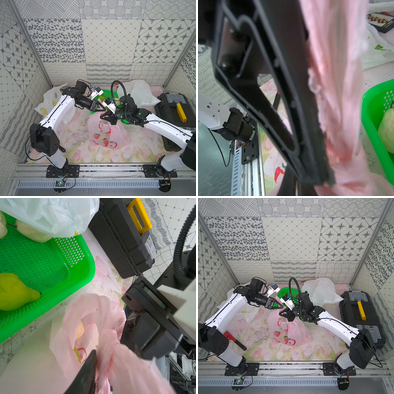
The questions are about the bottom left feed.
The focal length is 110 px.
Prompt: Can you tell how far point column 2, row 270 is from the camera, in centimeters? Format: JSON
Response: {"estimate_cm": 28.9}

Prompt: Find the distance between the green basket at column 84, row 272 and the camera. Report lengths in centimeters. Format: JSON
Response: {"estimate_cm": 35.3}

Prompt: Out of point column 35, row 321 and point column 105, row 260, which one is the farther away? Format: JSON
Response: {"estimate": "point column 105, row 260"}

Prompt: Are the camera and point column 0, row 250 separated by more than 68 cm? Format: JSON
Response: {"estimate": false}

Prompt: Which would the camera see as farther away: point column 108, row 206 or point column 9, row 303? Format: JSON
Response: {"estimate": "point column 108, row 206"}

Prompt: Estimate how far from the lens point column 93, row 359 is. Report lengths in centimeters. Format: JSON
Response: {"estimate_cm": 8.4}

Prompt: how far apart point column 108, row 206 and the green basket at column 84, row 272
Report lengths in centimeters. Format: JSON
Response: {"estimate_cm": 26.5}

